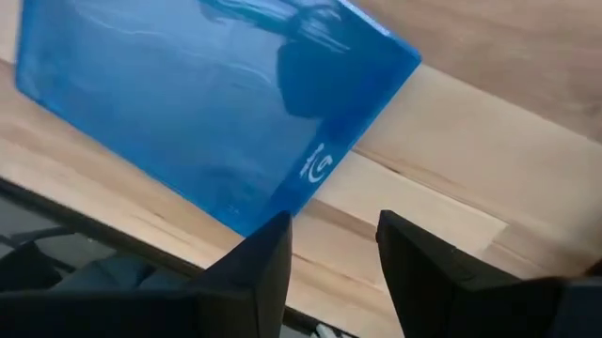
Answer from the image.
(1) Nearer to camera: pixel [363, 90], or pixel [338, 320]?
Solution: pixel [363, 90]
(2) Of pixel [360, 42] and pixel [440, 211], which sits deeper in the scene?
Solution: pixel [440, 211]
(3) From this vantage point, how far off is pixel [577, 25]? Round it.
Solution: 0.12 meters
(4) Pixel [91, 242] and pixel [338, 184]: which of them is farther from the lens?
Solution: pixel [91, 242]
(5) Not the pixel distance, the real one: how far is pixel [91, 242] from pixel [440, 211]? Round it.
Solution: 0.26 meters
(6) Kindly provide the distance between pixel [363, 90] and pixel [577, 25]. Round it.
Solution: 0.09 meters
